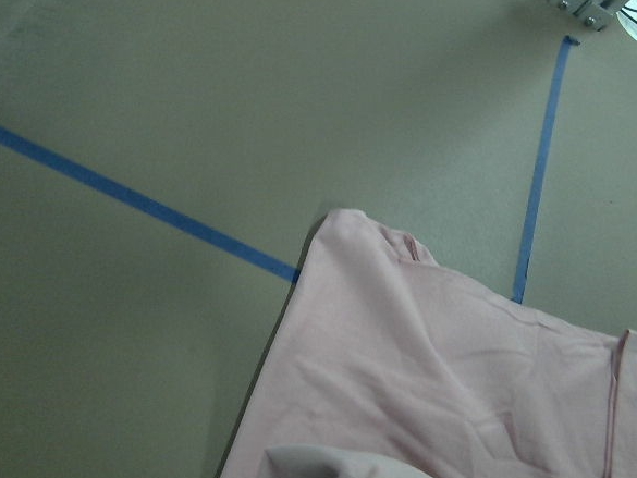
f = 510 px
which is nearer, the spot at (280,103) or the spot at (182,225)
1) the spot at (280,103)
2) the spot at (182,225)
-> 2
Please give distance of the spot at (241,451) from the spot at (281,438).
1) 15.7 cm
2) 4.5 cm
3) 2.4 cm
4) 8.4 cm
-> 3
Can you estimate how far the spot at (182,225) is from the spot at (367,400)?
1) 3.9 cm
2) 16.0 cm
3) 32.5 cm
4) 7.9 cm
-> 2
How much distance separates the camera from the spot at (241,451)?
1) 13.5 cm
2) 28.5 cm
-> 2
What's the z-distance of the spot at (616,314) from the camera?
1) 39.8 cm
2) 86.5 cm
3) 188.2 cm
-> 1
Camera-to-spot at (526,380) range?
1) 35.4 cm
2) 22.9 cm
-> 1
Could you work out the distance between the spot at (280,103) and the spot at (526,380)?
1) 26.6 cm
2) 111.8 cm
3) 54.6 cm
4) 13.0 cm
-> 1
What depth does the camera see the spot at (281,438) at?
1) 100.9 cm
2) 66.9 cm
3) 44.3 cm
4) 29.3 cm
-> 4
